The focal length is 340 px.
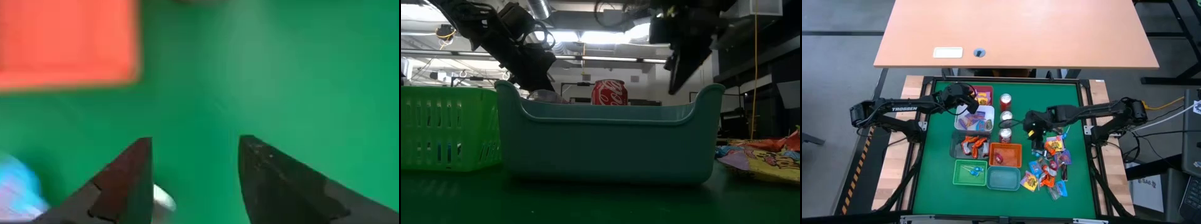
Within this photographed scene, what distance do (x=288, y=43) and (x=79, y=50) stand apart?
133 mm

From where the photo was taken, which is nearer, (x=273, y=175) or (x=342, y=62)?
(x=273, y=175)

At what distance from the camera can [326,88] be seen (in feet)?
0.723

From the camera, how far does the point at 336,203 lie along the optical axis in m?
0.068

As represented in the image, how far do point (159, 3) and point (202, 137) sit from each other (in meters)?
0.091

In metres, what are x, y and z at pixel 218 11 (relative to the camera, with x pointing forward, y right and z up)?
(0.219, 0.012, 0.065)

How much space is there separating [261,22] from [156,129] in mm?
95

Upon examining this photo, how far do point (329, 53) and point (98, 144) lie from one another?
0.513ft

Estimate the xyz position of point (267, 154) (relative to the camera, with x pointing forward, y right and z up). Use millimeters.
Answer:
(92, 17, -11)

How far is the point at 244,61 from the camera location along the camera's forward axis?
0.220 meters

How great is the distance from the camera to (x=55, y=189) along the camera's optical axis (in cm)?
21.9

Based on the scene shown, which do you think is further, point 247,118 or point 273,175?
point 247,118

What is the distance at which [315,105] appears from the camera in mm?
220

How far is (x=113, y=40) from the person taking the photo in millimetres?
214

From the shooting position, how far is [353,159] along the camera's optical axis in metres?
0.221

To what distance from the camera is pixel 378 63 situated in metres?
0.220

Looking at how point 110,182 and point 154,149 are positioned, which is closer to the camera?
point 110,182

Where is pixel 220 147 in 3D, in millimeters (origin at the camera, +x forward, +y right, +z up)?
(220, 12, -22)

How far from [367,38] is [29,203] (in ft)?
0.757

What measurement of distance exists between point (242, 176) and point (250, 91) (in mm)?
123

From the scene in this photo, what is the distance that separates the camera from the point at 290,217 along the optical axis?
2.97 inches
